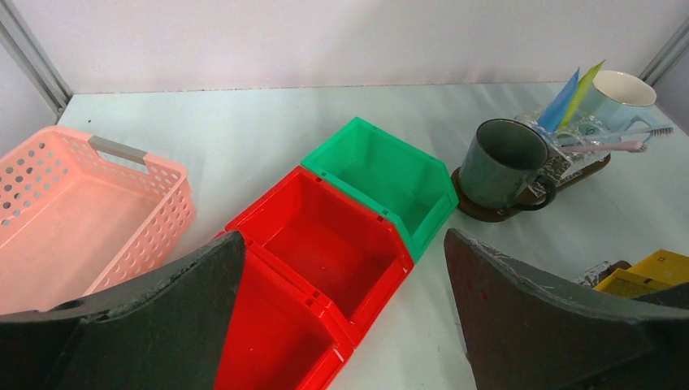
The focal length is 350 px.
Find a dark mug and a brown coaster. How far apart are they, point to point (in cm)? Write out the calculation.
Dark mug: at (515, 146), depth ≈ 46.6 cm
Brown coaster: at (477, 211), depth ≈ 46.9 cm
Offset in the image plane ≈ 10.1 cm
Depth offset = 46.9 - 46.6 = 0.3 cm
Total distance = √(offset in the image plane² + depth offset²) = √(10.1² + 0.3²) = 10.1 cm
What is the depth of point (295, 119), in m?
0.613
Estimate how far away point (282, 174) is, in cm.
53.1
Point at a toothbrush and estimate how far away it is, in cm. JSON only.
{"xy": [632, 146], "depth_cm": 44.7}
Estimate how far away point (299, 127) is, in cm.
60.2
